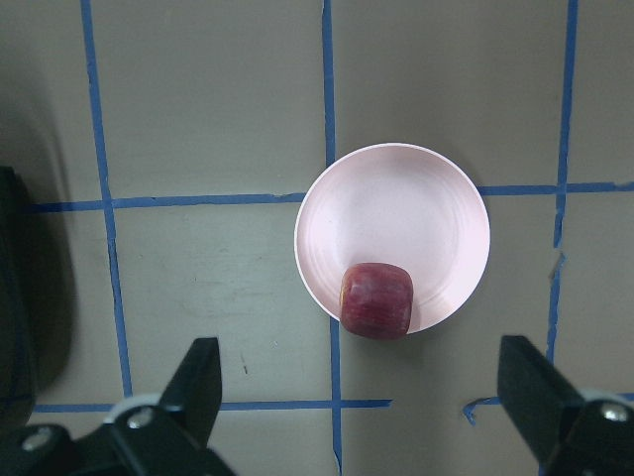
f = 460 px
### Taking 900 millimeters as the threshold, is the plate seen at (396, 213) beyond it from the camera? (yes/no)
no

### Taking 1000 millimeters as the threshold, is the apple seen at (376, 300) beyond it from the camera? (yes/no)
no

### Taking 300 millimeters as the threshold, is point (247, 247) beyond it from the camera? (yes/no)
yes

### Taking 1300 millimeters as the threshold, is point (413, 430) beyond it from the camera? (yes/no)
no

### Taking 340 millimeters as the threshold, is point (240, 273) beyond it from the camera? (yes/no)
yes

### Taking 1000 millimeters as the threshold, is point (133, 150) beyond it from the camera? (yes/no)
no

